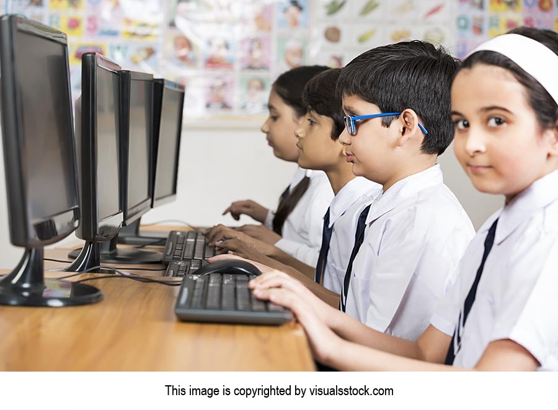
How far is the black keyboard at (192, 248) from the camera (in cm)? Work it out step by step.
Endpoints: (163, 254), (215, 249)
True size ≈ 15.1 cm
Apparent size = √((215 - 163)² + (254 - 249)²) = 52 px
Focal length ≈ 690 px
Depth = focal length × true size / apparent size = 690 × 15.1 / 52 = 200.4 cm
